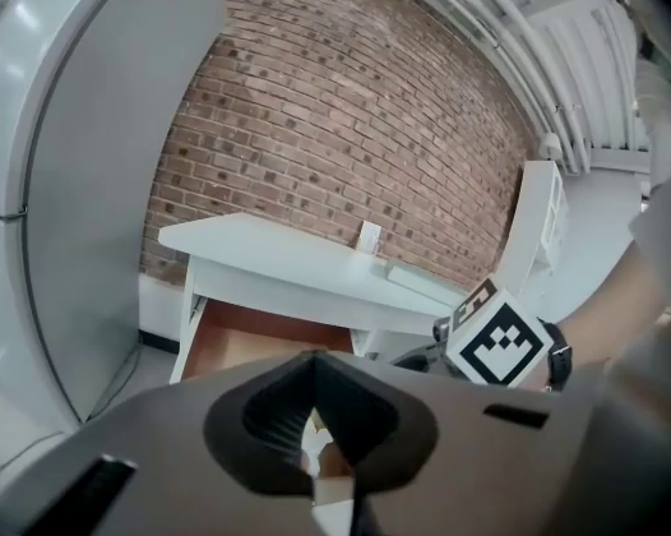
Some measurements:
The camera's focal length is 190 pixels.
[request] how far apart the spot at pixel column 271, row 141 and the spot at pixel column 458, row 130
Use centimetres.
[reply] 105.3
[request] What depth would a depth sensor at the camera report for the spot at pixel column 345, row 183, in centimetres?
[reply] 77.9
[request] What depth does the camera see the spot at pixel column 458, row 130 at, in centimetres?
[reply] 88.9
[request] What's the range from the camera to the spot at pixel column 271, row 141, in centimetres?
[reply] 62.6
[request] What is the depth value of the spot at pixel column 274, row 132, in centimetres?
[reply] 61.9
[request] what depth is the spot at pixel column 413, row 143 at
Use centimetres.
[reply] 82.5
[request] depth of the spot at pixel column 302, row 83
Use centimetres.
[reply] 58.2
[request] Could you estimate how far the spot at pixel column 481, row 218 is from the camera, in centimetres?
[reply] 115.2
